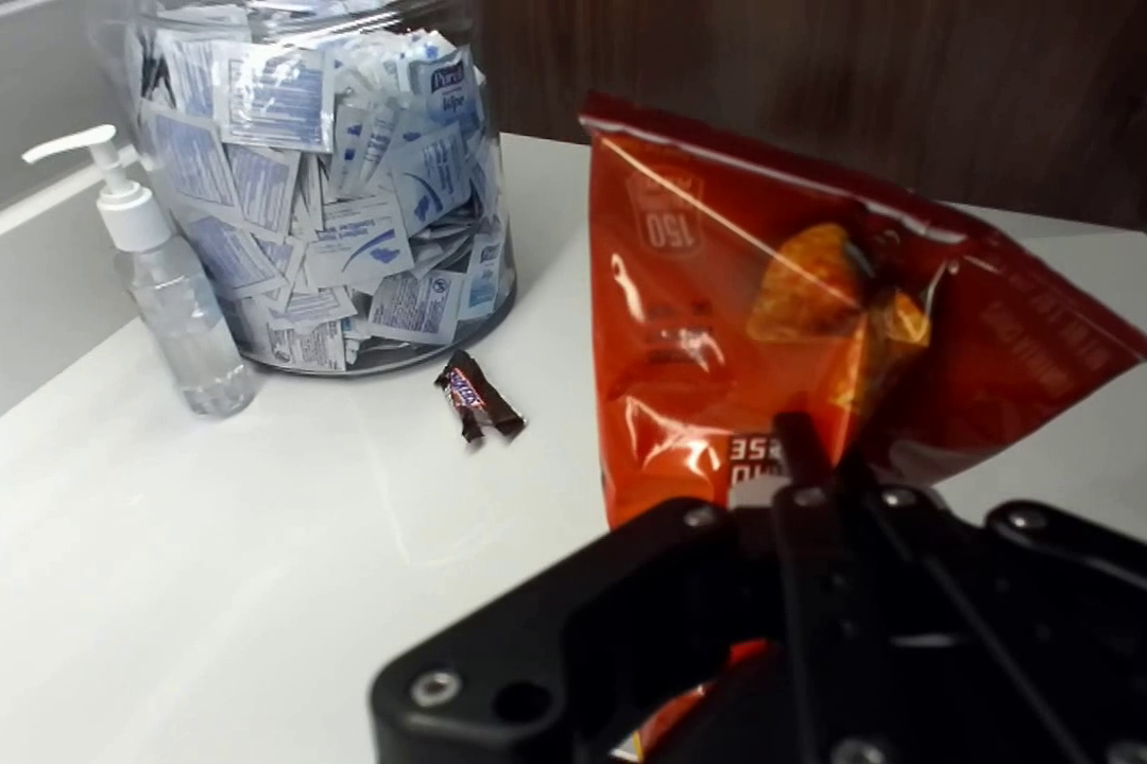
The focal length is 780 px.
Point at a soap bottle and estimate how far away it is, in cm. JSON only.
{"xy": [190, 309], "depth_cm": 45.8}
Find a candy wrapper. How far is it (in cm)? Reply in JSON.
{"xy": [476, 400], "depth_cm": 49.0}
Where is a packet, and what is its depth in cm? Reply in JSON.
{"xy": [658, 317], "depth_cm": 17.1}
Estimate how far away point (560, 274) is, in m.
0.631
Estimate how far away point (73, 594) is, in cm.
39.9
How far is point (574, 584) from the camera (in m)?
0.103
